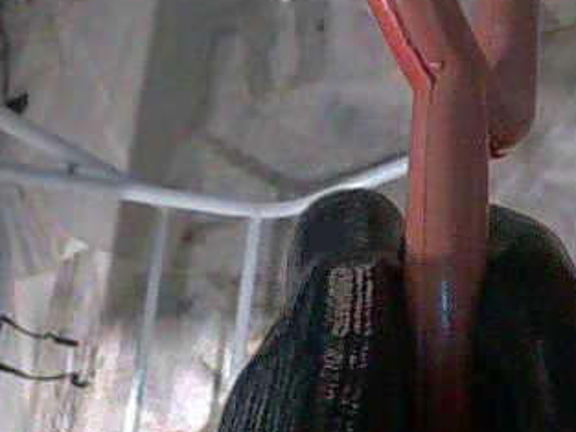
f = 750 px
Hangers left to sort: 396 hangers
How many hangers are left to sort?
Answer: 396 hangers
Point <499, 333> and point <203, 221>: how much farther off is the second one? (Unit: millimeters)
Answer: 1261
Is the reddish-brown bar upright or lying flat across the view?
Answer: Upright in the view
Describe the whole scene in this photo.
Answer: Two dark, ridged gripper fingers reach up from the bottom, with a glossy reddish-brown bar that forks near the top standing between them. Behind them is a white wire or tube frame with a long rail and thinner bars running down from it. The background is a blurry, mottled grey surface, with a couple of thin dark wires at the left edge.
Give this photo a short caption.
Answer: Gripper fingers around a reddish forked bar
